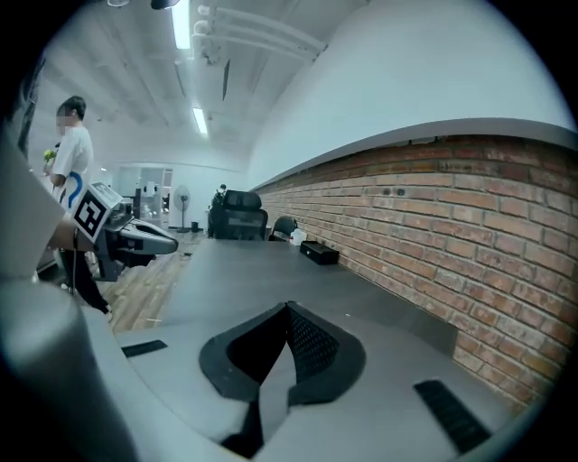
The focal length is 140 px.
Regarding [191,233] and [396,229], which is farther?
[191,233]

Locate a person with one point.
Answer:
(69, 135)

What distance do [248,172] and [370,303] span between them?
4.03 m

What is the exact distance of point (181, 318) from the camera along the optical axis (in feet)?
0.83

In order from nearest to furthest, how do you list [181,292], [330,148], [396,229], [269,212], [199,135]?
[181,292] < [396,229] < [330,148] < [269,212] < [199,135]

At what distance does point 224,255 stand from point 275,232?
3.090 feet

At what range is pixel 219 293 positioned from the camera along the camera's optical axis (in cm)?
39.1

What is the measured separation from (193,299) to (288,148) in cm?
146.7

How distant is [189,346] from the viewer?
19.2 cm

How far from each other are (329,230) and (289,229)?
1.704 ft

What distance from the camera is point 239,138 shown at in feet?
11.54

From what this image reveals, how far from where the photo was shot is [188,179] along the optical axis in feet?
11.07

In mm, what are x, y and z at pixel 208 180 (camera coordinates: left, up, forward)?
(2481, 1655, 3609)

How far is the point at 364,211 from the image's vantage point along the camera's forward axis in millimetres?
674

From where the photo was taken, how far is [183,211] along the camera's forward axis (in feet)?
11.56

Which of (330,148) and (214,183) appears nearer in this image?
(330,148)

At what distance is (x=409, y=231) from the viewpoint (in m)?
0.46

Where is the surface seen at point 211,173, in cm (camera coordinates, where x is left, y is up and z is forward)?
(237.1, 187.5, 359.4)
